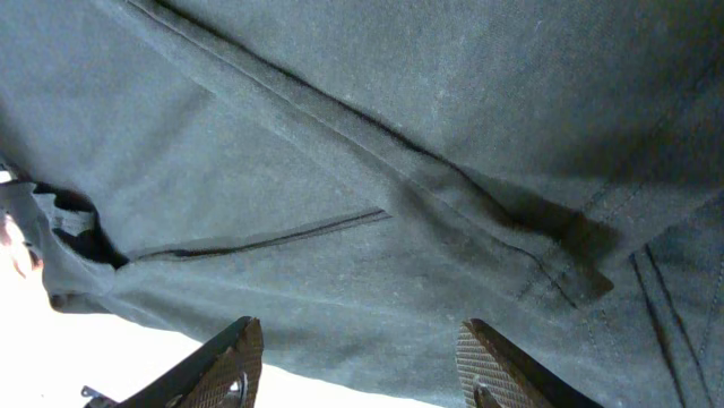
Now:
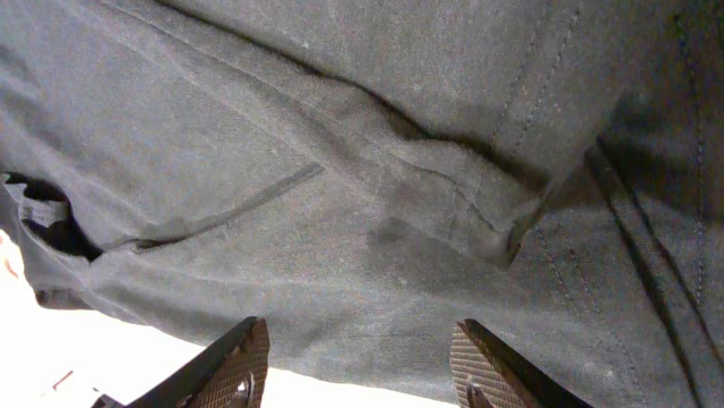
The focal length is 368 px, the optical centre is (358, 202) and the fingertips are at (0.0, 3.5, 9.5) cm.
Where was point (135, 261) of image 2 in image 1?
[166, 270]
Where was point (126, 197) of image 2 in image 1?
[164, 211]
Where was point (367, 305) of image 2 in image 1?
[405, 328]
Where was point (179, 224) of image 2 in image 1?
[222, 239]
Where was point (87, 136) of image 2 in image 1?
[131, 151]
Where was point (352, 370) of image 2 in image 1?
[385, 383]
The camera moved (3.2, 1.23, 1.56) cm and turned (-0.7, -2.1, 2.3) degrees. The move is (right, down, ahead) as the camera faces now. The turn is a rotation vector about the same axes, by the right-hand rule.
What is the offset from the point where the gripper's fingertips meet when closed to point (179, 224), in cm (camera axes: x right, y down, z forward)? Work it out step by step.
Same point in image 1: (222, 239)
Lens distortion: small
With the camera's turn undone = (222, 239) rotated by (0.7, 2.1, -2.3) degrees = (239, 239)
Disparity in x = 239 - 179 = 60 px
Pixels from centre = 239 - 358 = -119 px
Depth = (focal length * move right - pixels from centre * move ahead) / disparity = (368 * 3.2 - (-119) * 1.56) / 60 = (1177.6 - (-185.64)) / 60 = 1363.24 / 60 = 22.7 cm
Right of the camera = (x - centre x) * depth / focal length = (179 - 358) * 22.7 / 368 = -11.0 cm
Down from the camera = (y - centre y) * depth / focal length = (224 - 202) * 22.7 / 368 = 1.4 cm
From the fingertips = (right, down, depth) - fingertips = (-11.0, 1.4, 22.7) - (0.0, 3.5, 9.5) = (-11.0, -2.1, 13.2) cm
Between the fingers? no
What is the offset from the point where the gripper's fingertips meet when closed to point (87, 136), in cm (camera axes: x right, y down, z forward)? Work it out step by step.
Same point in image 1: (131, 151)
Lens distortion: small
With the camera's turn undone = (131, 151) rotated by (0.7, 2.1, -2.3) degrees = (147, 156)
Disparity in x = 147 - 87 = 60 px
Pixels from centre = 147 - 358 = -211 px
Depth = (focal length * move right - pixels from centre * move ahead) / disparity = (368 * 3.2 - (-211) * 1.56) / 60 = (1177.6 - (-329.16)) / 60 = 1506.76 / 60 = 25.1 cm
Right of the camera ~ -18.7 cm
Down from the camera ~ -4.6 cm
From the fingertips = (right, down, depth) - fingertips = (-18.7, -4.6, 25.1) - (0.0, 3.5, 9.5) = (-18.7, -8.1, 15.6) cm
Between the fingers? no
